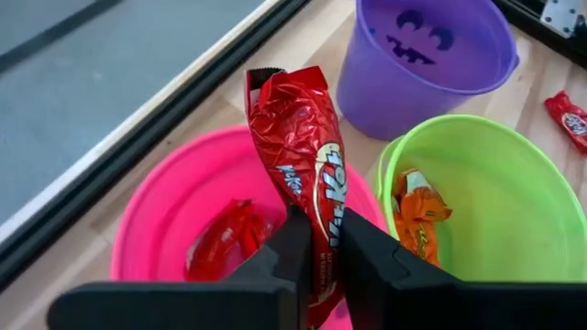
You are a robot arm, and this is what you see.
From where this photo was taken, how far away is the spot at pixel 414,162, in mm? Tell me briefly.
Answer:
Maybe 265 mm.
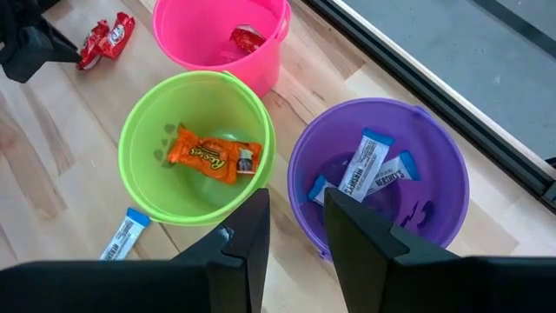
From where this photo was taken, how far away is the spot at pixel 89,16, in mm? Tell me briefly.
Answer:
Maybe 473 mm.
